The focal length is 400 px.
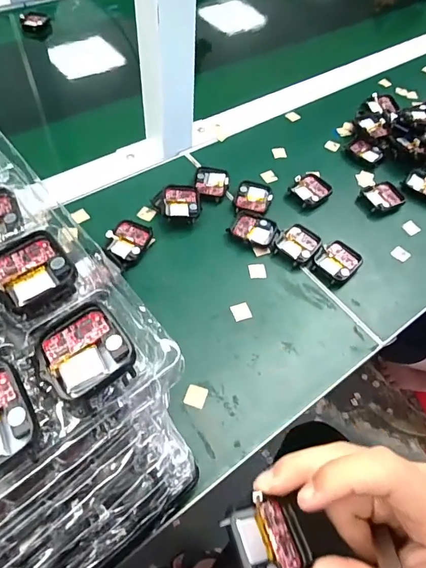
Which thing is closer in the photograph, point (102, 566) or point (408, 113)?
point (102, 566)

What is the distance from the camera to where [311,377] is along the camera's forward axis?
32.5 centimetres

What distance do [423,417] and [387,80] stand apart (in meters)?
0.874

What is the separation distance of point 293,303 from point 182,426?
0.146m

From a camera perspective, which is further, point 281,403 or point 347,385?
point 347,385

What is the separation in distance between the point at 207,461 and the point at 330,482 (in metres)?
0.127

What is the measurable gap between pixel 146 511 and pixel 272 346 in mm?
159

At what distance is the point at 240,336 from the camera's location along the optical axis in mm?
344

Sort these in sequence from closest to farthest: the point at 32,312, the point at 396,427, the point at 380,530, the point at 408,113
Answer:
the point at 32,312
the point at 380,530
the point at 408,113
the point at 396,427

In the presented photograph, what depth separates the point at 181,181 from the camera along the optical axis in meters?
0.447

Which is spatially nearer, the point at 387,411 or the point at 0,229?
the point at 0,229

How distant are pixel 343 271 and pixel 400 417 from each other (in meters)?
0.882

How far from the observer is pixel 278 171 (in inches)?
18.25

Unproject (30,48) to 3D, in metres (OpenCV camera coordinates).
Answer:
(-0.327, -0.420, 0.719)

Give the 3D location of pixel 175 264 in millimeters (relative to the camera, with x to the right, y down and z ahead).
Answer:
(-36, -19, 385)

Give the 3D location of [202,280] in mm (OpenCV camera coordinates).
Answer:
(-10, -4, 377)

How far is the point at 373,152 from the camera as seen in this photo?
0.482 meters

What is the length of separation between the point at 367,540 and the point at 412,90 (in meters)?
0.596

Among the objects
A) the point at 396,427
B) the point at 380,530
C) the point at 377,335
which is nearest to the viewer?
the point at 380,530

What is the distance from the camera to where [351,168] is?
1.559ft

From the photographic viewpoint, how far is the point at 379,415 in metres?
1.061

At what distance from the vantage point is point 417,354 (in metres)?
0.770

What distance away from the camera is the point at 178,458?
0.239 metres
